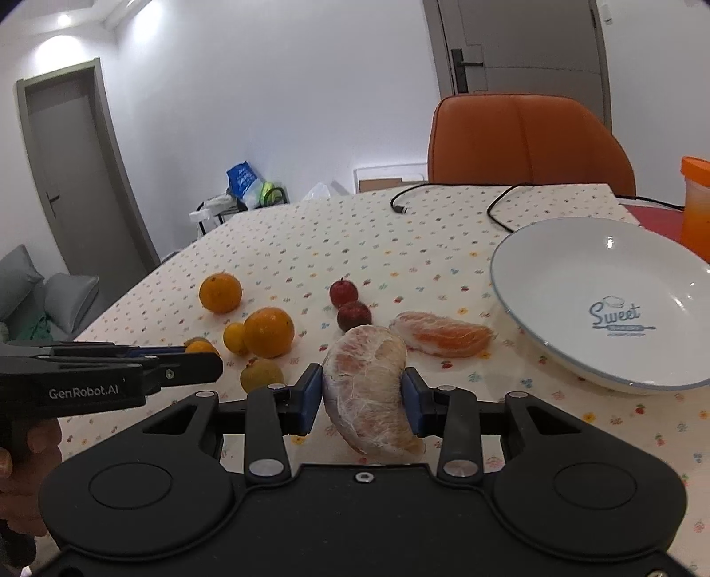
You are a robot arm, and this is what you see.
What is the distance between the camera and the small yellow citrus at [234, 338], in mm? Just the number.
241
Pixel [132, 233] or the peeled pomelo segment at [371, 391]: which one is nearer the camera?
peeled pomelo segment at [371, 391]
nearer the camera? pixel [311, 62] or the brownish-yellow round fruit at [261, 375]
brownish-yellow round fruit at [261, 375]
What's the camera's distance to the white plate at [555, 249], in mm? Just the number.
253
